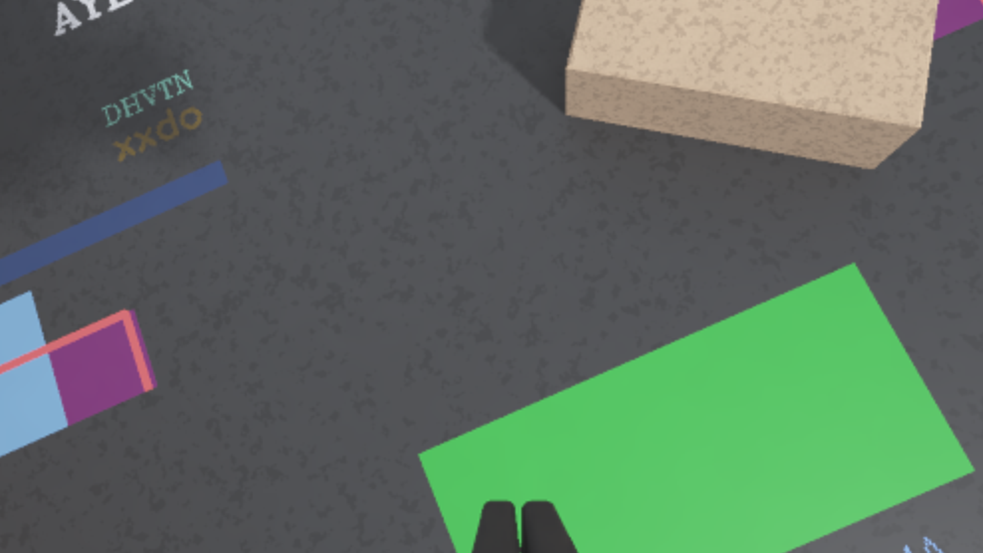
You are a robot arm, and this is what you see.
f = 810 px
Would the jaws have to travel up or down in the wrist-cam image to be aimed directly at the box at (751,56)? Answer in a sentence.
Head up to aim at the box.
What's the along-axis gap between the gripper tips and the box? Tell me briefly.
12.7 cm forward.
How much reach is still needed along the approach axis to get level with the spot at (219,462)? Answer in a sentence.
I'd say 12.7 cm.
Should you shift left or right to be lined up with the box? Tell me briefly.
Right, that's it.
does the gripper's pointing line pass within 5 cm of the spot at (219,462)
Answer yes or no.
No.
